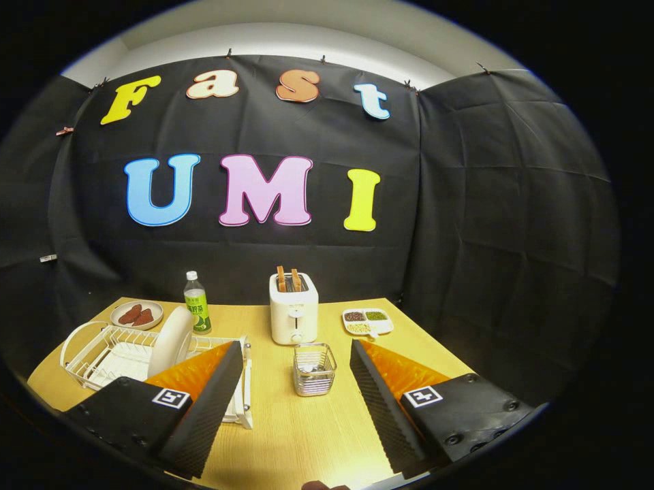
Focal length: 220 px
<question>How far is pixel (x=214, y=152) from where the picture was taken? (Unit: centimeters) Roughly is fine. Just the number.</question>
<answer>69</answer>
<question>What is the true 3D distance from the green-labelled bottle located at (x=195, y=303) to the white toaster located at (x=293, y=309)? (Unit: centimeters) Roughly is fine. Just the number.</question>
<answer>26</answer>
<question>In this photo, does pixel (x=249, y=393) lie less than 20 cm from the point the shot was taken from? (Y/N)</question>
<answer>N</answer>
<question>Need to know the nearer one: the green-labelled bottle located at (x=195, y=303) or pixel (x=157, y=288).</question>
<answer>green-labelled bottle located at (x=195, y=303)</answer>
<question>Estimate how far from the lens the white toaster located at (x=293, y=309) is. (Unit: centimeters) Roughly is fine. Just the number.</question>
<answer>50</answer>
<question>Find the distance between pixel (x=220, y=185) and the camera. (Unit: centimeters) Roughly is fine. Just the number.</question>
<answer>72</answer>
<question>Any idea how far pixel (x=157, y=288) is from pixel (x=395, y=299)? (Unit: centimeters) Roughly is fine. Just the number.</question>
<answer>112</answer>
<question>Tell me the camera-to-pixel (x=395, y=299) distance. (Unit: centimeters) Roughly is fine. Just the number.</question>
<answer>109</answer>
